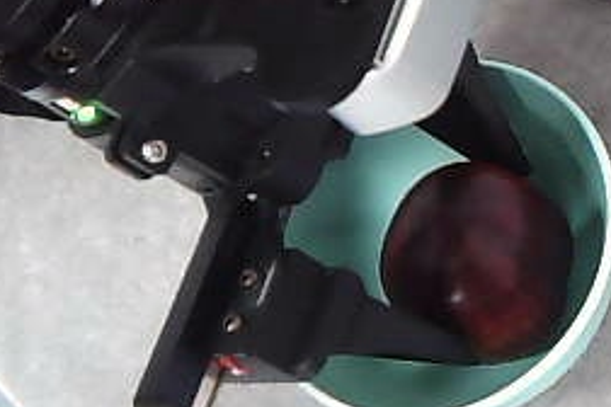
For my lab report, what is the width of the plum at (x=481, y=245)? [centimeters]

5.8

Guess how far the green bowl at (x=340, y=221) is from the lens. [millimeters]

366

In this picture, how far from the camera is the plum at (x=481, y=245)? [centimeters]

31.6

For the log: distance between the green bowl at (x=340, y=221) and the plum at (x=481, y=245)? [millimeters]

69

